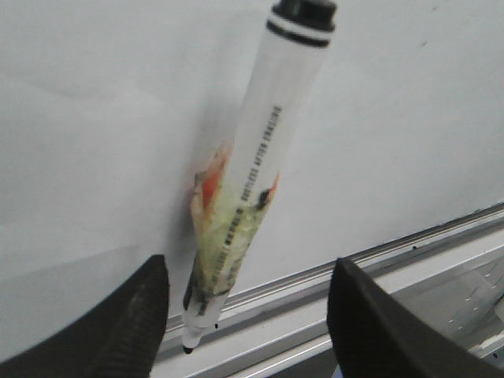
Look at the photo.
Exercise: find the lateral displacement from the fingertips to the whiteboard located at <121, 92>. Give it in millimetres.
34 mm to the left.
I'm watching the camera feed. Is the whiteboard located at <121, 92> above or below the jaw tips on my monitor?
Above.
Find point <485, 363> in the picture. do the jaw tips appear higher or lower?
Higher.
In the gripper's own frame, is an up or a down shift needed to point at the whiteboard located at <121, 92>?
Up.
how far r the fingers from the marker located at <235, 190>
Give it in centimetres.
3 cm.
